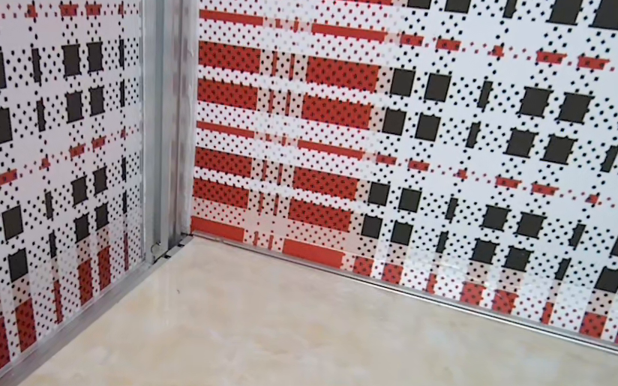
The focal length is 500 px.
Input: Which of these is closer to the viewer: pixel (x=301, y=216) or pixel (x=499, y=373)?
Output: pixel (x=499, y=373)
Input: depth of pixel (x=91, y=323)
In cm, please.
Output: 41.2 centimetres
Input: What's the spatial distance between pixel (x=493, y=130) and pixel (x=91, y=323)? In cm, please.
Output: 38.4 centimetres
Input: i need the depth for pixel (x=115, y=330)
In cm, please.
Output: 37.6 centimetres
Input: What's the difference between how far pixel (x=493, y=130) is and how far pixel (x=62, y=285) is from the camera? In cm, please.
Output: 7.7 centimetres
Input: distance camera pixel (x=555, y=97)
In cm, please.
Output: 45.9 centimetres
Input: Please give distance of pixel (x=115, y=330) from pixel (x=499, y=373). In cm, please.
Output: 30.5 centimetres
